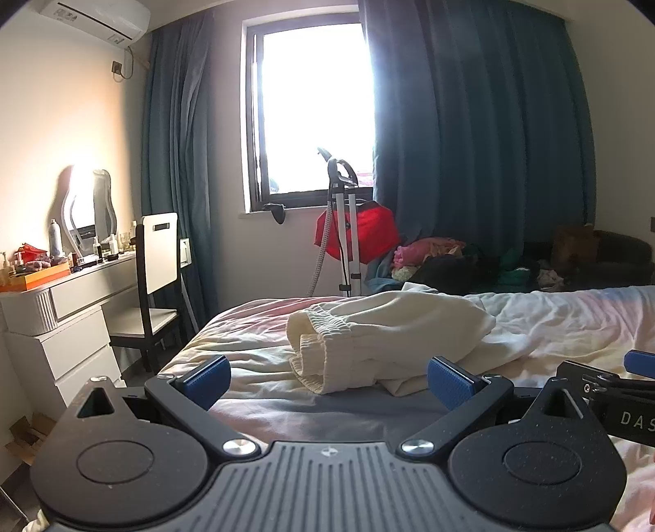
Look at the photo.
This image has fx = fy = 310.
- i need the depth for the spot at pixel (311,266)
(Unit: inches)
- 73.6 in.
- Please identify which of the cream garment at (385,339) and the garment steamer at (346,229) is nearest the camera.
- The cream garment.
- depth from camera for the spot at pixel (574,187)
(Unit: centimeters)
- 150.6 cm.
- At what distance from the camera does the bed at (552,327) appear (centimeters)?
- 54.2 cm.
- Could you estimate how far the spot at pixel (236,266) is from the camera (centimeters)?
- 193.7 cm.
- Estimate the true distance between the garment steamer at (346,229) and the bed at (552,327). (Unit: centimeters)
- 92.5 cm.
